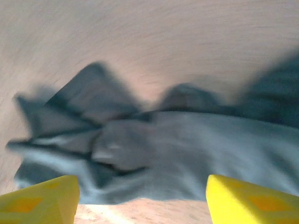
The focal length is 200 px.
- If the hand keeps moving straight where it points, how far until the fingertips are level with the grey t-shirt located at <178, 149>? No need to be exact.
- 11 centimetres.
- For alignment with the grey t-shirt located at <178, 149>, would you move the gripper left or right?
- Right!
